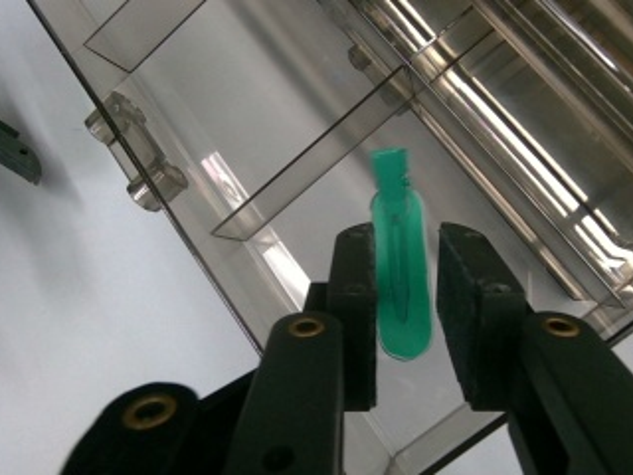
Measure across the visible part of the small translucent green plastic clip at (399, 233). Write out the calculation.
Actual size ≈ 4.6 cm
Edge pixels: (395, 148), (406, 358)
Apparent size = √((406 − 395)² + (358 − 148)²) = 210 px
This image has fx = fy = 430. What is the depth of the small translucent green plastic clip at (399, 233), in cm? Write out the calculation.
Distance = focal length × actual size / apparent size = 430 × 4.6 / 210 = 9.4 cm
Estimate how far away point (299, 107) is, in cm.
20.1
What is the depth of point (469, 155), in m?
0.183
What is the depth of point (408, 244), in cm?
9.4
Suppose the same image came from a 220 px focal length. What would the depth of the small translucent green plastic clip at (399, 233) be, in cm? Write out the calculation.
Distance = focal length × actual size / apparent size = 220 × 4.6 / 210 = 4.8 cm
